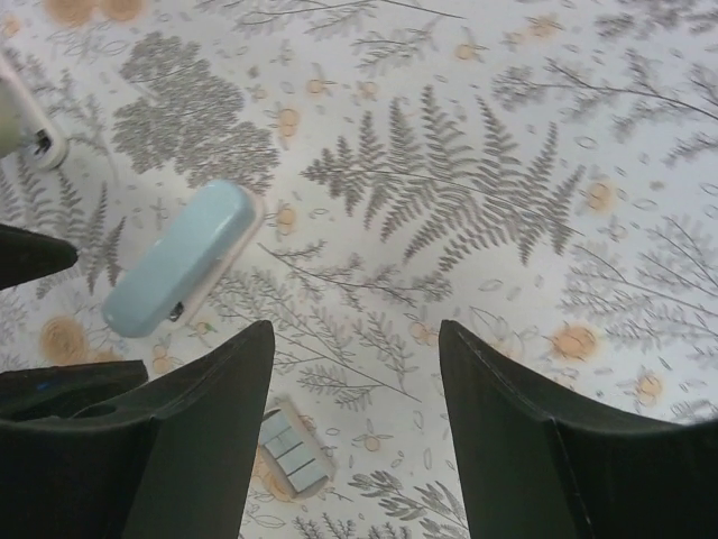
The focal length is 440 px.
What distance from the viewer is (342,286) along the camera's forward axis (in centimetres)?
26.8

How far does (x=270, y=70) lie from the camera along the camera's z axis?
10.57 inches

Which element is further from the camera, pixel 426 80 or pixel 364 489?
pixel 364 489

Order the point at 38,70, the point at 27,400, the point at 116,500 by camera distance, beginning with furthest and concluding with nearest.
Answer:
the point at 38,70, the point at 27,400, the point at 116,500

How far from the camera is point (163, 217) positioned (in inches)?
11.41

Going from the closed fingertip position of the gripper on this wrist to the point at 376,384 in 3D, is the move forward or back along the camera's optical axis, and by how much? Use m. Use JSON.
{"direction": "forward", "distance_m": 0.119}

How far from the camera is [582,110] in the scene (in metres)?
0.23

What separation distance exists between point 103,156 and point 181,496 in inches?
11.35

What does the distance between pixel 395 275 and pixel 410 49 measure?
0.426 feet

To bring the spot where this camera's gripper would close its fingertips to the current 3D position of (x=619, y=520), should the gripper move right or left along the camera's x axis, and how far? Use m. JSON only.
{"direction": "right", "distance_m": 0.033}

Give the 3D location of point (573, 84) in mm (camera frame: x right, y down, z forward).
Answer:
(115, -102, 235)

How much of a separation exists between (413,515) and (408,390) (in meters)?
0.08

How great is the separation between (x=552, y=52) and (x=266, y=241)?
19.5 centimetres

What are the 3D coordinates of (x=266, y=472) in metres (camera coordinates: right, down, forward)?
(-0.061, 0.129, 0.287)

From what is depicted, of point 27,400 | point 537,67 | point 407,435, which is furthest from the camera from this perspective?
point 407,435

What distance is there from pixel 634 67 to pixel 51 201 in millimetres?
374

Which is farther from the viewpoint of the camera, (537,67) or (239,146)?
(239,146)

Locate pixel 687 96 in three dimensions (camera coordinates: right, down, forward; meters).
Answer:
(0.169, -0.092, 0.225)

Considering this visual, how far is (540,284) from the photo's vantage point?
9.66 inches

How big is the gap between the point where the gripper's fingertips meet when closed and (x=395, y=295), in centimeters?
11.6

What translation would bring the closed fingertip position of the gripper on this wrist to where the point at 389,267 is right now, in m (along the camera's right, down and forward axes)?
(0.019, -0.023, 0.113)

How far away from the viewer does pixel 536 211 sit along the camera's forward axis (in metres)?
0.24

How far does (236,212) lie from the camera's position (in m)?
0.24

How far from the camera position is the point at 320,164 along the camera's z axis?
0.27 meters

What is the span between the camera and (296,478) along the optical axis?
10.84 inches

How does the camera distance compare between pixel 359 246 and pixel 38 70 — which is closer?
pixel 359 246

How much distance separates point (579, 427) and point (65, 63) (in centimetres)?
37.0
